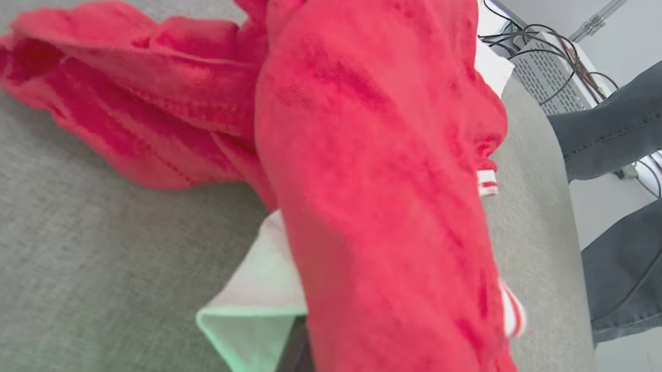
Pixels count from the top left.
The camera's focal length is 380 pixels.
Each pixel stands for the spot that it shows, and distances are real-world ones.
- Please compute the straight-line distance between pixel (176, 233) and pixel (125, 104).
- roughly 1.8 inches
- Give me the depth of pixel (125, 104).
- roughly 5.1 inches
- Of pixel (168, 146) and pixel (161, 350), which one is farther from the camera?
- pixel (168, 146)
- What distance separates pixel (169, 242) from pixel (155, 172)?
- roughly 1.0 inches
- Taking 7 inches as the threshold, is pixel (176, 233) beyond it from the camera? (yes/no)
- no
